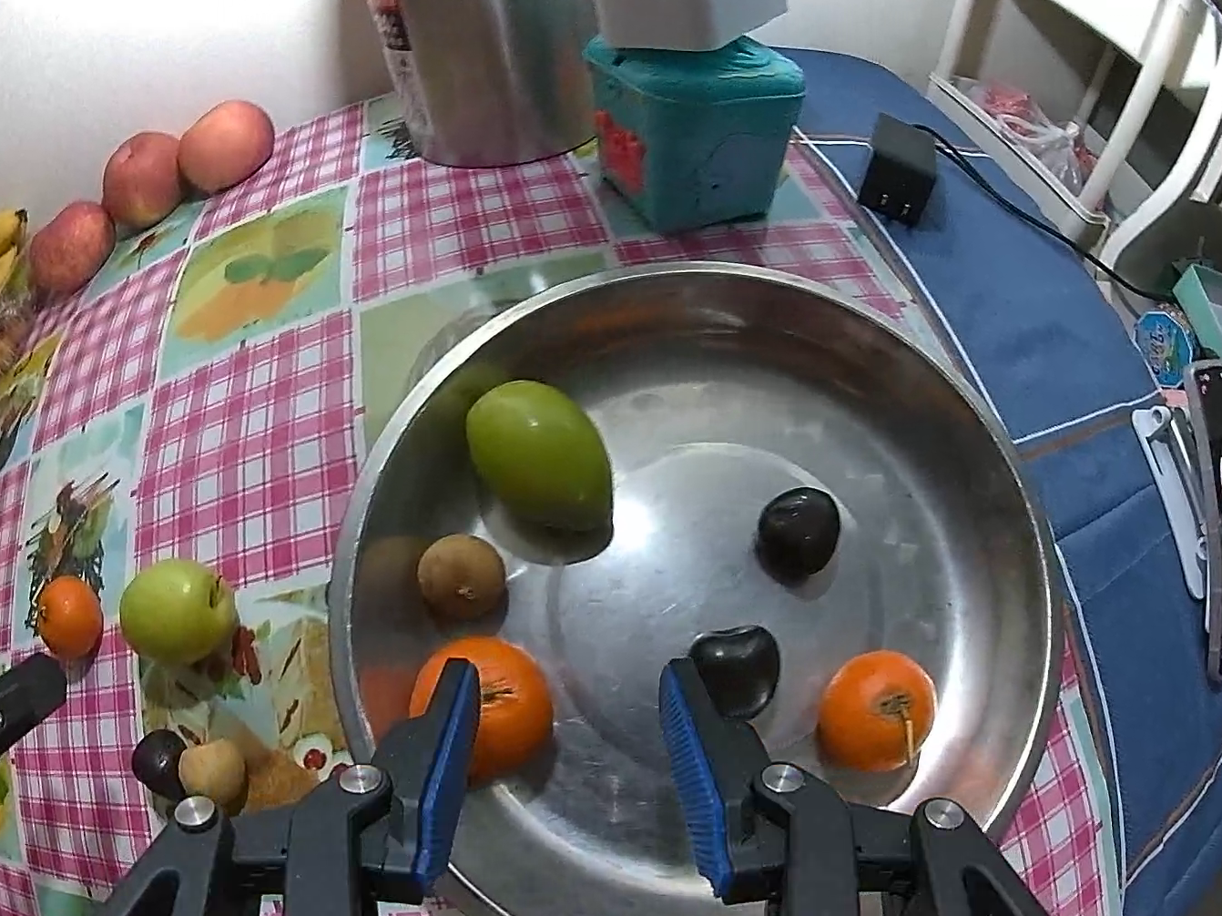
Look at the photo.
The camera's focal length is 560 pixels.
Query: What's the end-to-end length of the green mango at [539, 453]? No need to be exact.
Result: 2 in.
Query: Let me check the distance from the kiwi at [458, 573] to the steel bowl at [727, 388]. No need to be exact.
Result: Around 5 in, point to point.
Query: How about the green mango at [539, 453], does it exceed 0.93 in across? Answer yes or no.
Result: yes
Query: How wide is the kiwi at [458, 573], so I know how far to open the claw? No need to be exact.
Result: Approximately 1 in.
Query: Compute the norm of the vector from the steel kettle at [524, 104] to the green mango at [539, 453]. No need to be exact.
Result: Approximately 8 in.
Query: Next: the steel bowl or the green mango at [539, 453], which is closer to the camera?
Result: Pretty sure it's the green mango.
